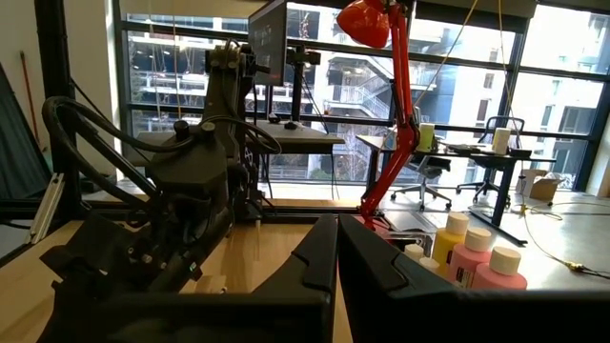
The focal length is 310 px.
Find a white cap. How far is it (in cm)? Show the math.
Pixel: (505, 260)
Endpoints: (501, 274), (508, 249)
Span in pixels = √((508 − 501)² + (274 − 249)²) = 26 px
Real span ≈ 2.7 cm
Distance = focal length × real span / span in pixels = 310 × 2.7 / 26 = 32.2 cm
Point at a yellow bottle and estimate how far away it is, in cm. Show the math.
Pixel: (450, 237)
Endpoints: (437, 261), (462, 214)
Span in pixels = √((462 − 437)² + (261 − 214)²) = 53 px
Real span ≈ 7.5 cm
Distance = focal length × real span / span in pixels = 310 × 7.5 / 53 = 43.9 cm
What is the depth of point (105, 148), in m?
0.654
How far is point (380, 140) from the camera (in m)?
2.759
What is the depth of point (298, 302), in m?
0.034
